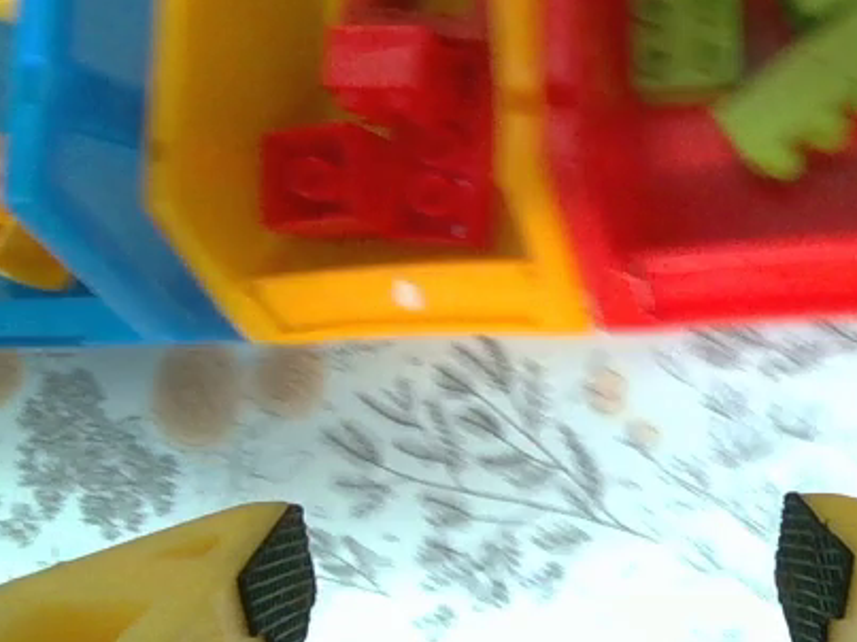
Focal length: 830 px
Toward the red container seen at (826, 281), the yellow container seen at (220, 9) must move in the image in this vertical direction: down.
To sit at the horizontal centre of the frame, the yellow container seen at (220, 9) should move right.
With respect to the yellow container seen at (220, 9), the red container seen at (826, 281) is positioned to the right in the frame.
